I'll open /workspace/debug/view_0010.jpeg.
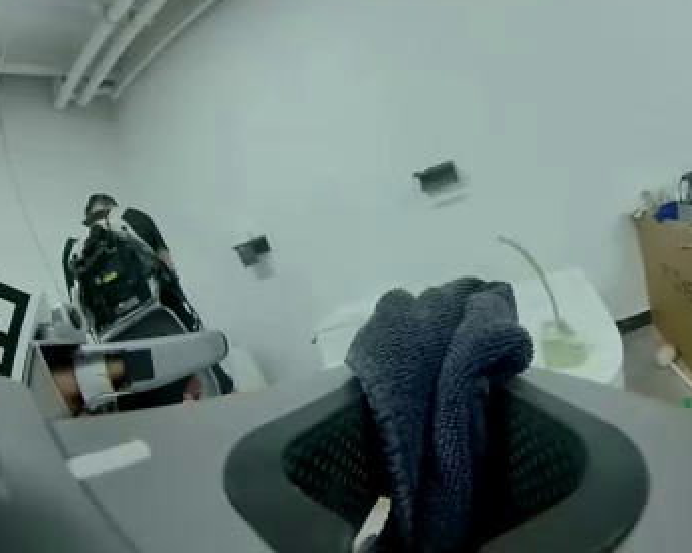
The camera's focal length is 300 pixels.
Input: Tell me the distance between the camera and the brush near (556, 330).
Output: ~0.71 m
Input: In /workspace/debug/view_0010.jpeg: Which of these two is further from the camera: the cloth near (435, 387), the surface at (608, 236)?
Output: The surface at (608, 236)
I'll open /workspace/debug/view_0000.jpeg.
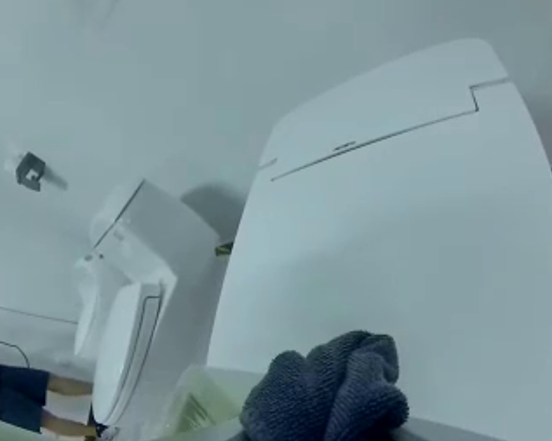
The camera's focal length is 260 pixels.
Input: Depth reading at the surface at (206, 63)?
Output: ~0.62 m
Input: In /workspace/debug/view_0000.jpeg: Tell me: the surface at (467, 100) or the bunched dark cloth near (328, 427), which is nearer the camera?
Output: The bunched dark cloth near (328, 427)
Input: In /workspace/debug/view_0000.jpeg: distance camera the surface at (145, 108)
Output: ~0.77 m
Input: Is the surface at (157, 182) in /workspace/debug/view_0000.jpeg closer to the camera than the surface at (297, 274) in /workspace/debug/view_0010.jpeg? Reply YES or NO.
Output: YES
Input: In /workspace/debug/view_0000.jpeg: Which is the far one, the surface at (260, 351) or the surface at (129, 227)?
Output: The surface at (129, 227)
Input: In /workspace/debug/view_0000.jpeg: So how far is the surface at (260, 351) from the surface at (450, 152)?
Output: ~0.29 m
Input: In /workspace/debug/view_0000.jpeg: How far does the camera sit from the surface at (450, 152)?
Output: ~0.23 m
